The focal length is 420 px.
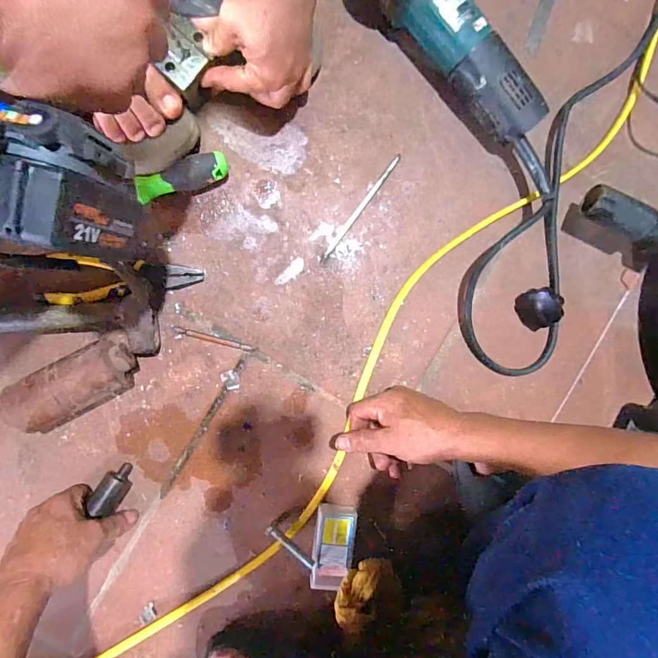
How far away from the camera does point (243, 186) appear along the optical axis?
1.607 feet

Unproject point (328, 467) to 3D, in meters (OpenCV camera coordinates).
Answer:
(-0.001, 0.164, 0.502)

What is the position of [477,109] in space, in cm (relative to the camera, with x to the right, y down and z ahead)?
(16.8, -24.9, 48.5)

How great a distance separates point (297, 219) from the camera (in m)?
0.495

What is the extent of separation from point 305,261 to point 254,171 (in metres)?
0.120

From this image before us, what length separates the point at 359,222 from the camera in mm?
502

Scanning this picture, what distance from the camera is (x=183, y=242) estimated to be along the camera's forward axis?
0.481m

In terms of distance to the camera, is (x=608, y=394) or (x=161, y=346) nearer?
(x=161, y=346)

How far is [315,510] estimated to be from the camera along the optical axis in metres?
0.496

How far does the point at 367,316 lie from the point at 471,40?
314mm

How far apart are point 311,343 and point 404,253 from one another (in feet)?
0.506

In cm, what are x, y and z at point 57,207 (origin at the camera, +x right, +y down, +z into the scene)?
(-15.8, -7.1, 24.0)

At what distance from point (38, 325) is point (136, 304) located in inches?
4.35

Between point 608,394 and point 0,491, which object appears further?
point 608,394

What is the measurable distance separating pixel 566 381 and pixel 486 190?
0.832 ft

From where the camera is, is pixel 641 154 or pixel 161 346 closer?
pixel 161 346

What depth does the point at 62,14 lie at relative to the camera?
0.219 metres

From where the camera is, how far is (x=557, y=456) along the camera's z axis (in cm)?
36.6

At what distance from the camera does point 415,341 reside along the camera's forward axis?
0.514 metres

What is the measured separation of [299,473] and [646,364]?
45.1 centimetres

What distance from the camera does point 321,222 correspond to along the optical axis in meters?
0.498
